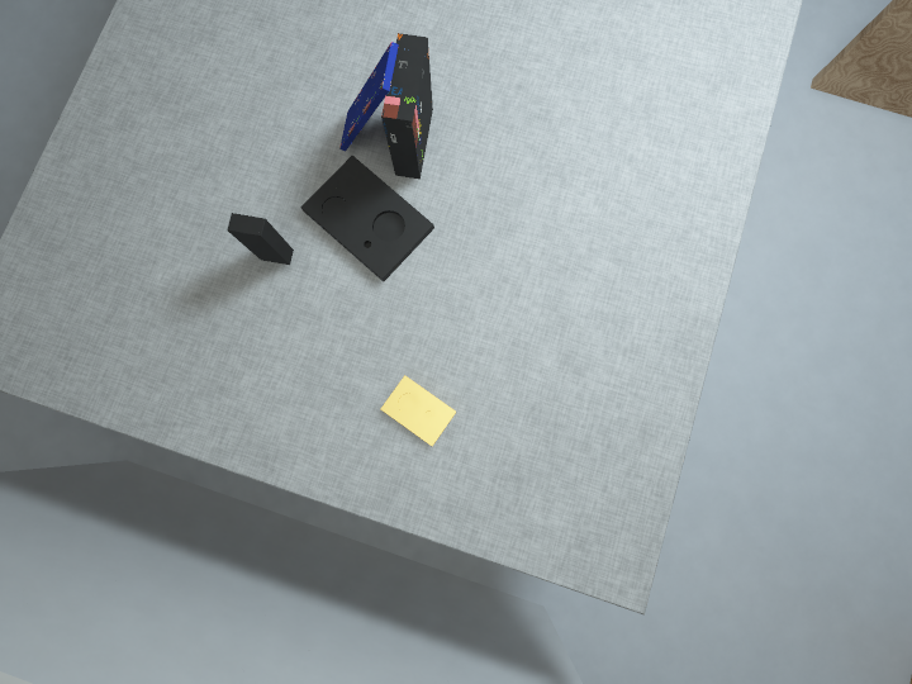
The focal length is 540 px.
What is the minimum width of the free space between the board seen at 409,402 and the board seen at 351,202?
0.15 m.
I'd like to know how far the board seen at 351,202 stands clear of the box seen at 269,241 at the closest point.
0.06 m.
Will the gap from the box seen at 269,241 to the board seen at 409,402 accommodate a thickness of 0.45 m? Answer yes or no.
No.
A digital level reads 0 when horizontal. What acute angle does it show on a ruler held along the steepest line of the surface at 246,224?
0°.
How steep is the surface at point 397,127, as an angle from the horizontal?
90°.
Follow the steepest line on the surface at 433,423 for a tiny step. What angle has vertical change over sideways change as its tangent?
1°.
